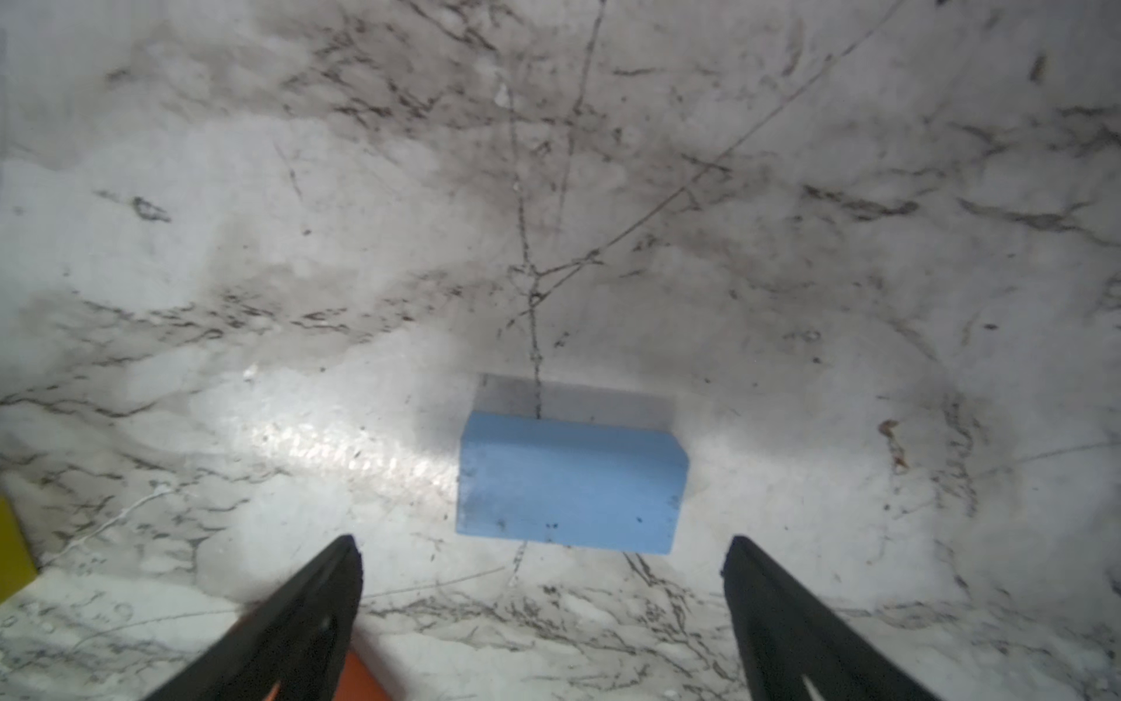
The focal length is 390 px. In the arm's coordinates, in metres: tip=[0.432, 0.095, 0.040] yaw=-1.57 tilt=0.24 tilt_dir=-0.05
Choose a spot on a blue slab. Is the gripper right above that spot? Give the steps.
Blue slab: pixel (562, 483)
Where the gripper would land: (540, 524)
Offset right in the picture ≈ 0.006 m
Offset up in the picture ≈ 0.012 m
Picture right, in the arm's axes = (cos(yaw), sin(yaw)) = (cos(-1.57), sin(-1.57)) = (0.001, -1.000)
Picture up, in the arm's axes = (-sin(yaw), cos(yaw)) = (1.000, 0.001)
Move = offset right * picture right + offset up * picture up = 0.006 * (0.001, -1.000) + 0.012 * (1.000, 0.001) = (0.012, -0.006) m
New position = tip + move = (0.432, 0.095) + (0.012, -0.006) = (0.444, 0.089) m
Length of the move = sqrt(0.012^2 + (-0.006)^2) = 0.013 m
Lined up (within 0.02 m)? 0.013 < 0.02, so yes
